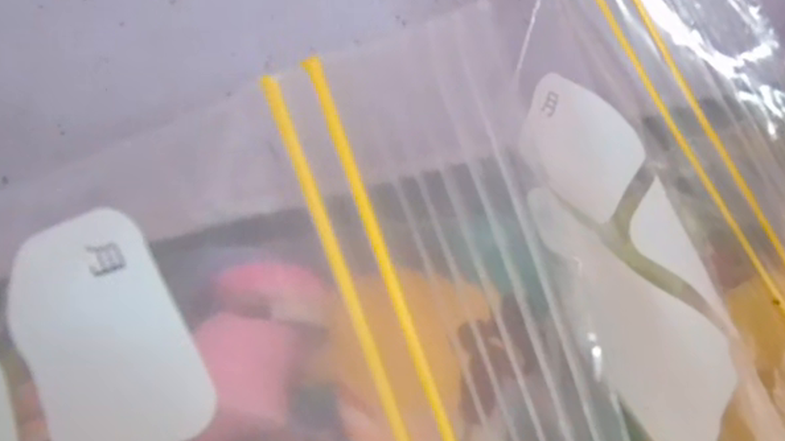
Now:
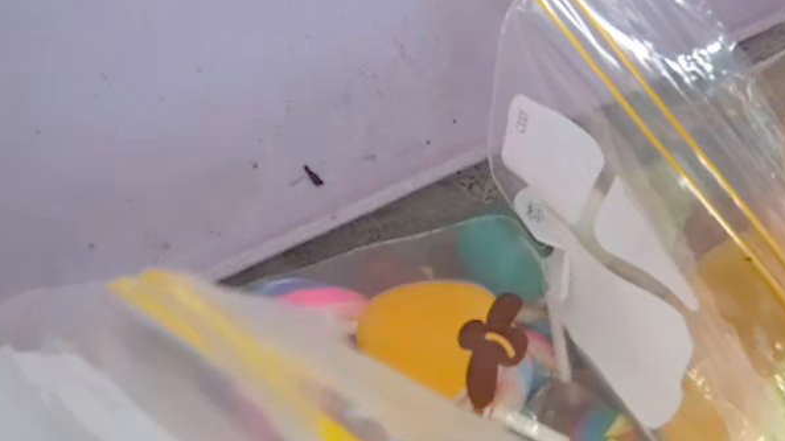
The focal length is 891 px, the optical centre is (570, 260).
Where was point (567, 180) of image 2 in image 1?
[599, 172]
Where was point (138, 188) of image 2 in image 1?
[75, 121]
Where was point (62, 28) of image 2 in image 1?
out of view
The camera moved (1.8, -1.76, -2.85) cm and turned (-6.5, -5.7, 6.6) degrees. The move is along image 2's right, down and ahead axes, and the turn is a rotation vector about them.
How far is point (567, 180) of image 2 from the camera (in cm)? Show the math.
Same point in image 1: (599, 172)
Lens distortion: small
Corrected for the turn = (599, 172) rotated by (6.5, 5.7, -6.6) degrees = (673, 59)
Shift in y = 59 - 180 = -121 px
Pixels from centre = 59 - 260 = -201 px
Depth = (focal length * move down - pixels from centre * move ahead) / shift = (891 * (-1.76) - (-201) * (-2.85)) / (-121) = (-1568.16 - 572.85) / (-121) = -2141.01 / (-121) = 17.7 cm
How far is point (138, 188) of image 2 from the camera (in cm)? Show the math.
Same point in image 1: (75, 121)
Lens distortion: small, but non-square pixels can throw off triangulation
Depth ~ 19.3 cm
